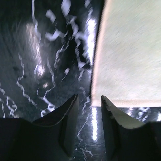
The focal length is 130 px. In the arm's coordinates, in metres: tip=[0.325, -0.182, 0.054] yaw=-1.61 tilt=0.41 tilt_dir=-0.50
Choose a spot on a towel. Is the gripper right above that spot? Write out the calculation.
Towel: pixel (144, 50)
Spot straight below the gripper: (84, 80)
Gap right in the image: about 0.084 m
Gap up in the image: about 0.041 m
Image right, in the arm's axes = (cos(yaw), sin(yaw)) = (cos(-1.61), sin(-1.61)) = (-0.039, -0.999)
Image up, in the arm's axes = (-sin(yaw), cos(yaw)) = (0.999, -0.039)
Move = gap right * image right + gap up * image up = 0.084 * (-0.039, -0.999) + 0.041 * (0.999, -0.039) = (0.038, -0.086) m
Target = tip + move = (0.325, -0.182) + (0.038, -0.086) = (0.363, -0.268) m
Distance to move = sqrt(0.038^2 + (-0.086)^2) = 0.094 m
Lined up (within 0.02 m)? 0.094 >= 0.02, so no
